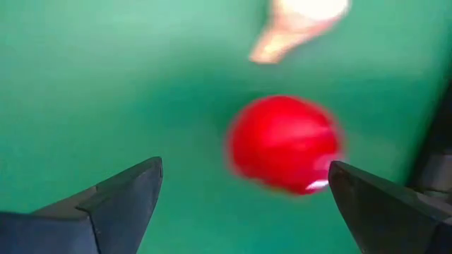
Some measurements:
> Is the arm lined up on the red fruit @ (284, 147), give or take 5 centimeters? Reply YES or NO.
YES
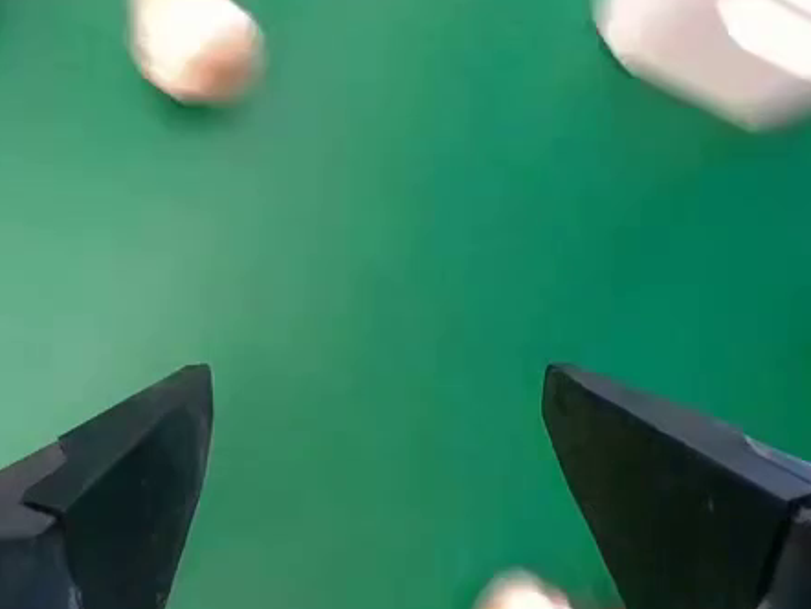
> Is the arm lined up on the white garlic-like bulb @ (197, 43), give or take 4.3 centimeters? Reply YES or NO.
NO
